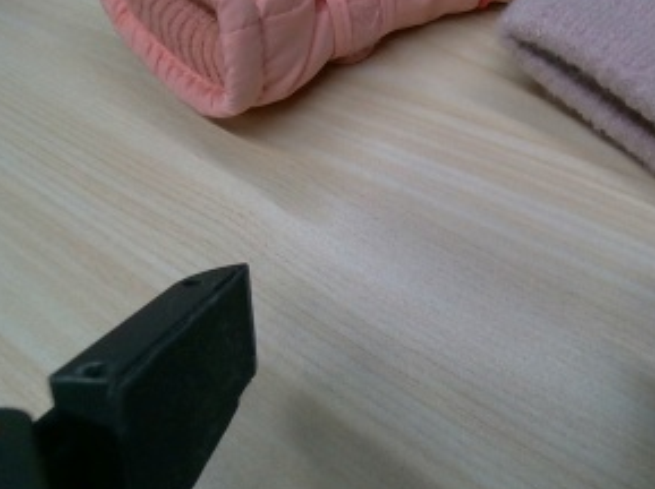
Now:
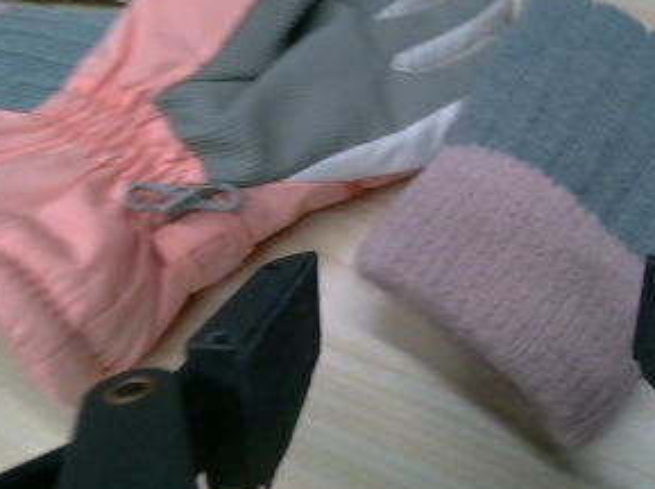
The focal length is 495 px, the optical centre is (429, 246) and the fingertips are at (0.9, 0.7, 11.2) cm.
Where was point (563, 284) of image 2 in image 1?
out of view
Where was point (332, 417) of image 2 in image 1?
[462, 165]
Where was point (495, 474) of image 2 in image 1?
[618, 216]
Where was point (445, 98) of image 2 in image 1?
out of view
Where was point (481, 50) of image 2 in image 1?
out of view
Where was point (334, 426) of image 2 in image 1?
[464, 172]
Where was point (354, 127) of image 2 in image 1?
out of view
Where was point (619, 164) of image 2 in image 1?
out of view
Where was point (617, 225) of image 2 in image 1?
out of view
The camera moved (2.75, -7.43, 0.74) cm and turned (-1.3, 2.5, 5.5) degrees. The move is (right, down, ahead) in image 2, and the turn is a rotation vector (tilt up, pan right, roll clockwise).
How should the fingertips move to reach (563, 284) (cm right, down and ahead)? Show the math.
Match in image 1: out of view, so can't triangulate
Depth ≈ 13.4 cm
Right of the camera = (x − centre x) × depth ÷ focal length = (563 − 429) × 13.4 ÷ 495 = 3.6 cm
Down from the camera = (y − centre y) × depth ÷ focal length = (284 − 246) × 13.4 ÷ 495 = 1.0 cm
From the fingertips = (right, down, depth) − fingertips = (3.6, 1.0, 13.4) − (0.9, 0.7, 11.2) = (2.7, 0.3, 2.2) cm
Between the fingers? no
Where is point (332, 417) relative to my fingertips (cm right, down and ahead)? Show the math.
Match in image 1: (462, 165)
Lens distortion: small
Without the rotation = (462, 165) rotated by (1.3, -2.5, -5.5) degrees = (432, 152)
Parallax in y = 152 − 417 = -265 px
Pixels from centre = 152 − 246 = -94 px
Depth = (focal length × move down − pixels from centre × move ahead) ÷ parallax = (495 × (-7.43) − (-94) × 0.74) ÷ (-265) = (-3677.85 − (-69.56)) ÷ (-265) = -3608.29 ÷ (-265) = 13.6 cm
Right of the camera = (x − centre x) × depth ÷ focal length = (332 − 429) × 13.6 ÷ 495 = -2.7 cm
Down from the camera = (y − centre y) × depth ÷ focal length = (417 − 246) × 13.6 ÷ 495 = 4.7 cm
From the fingertips = (right, down, depth) − fingertips = (-2.7, 4.7, 13.6) − (0.9, 0.7, 11.2) = (-3.6, 4.0, 2.4) cm
Between the fingers? no
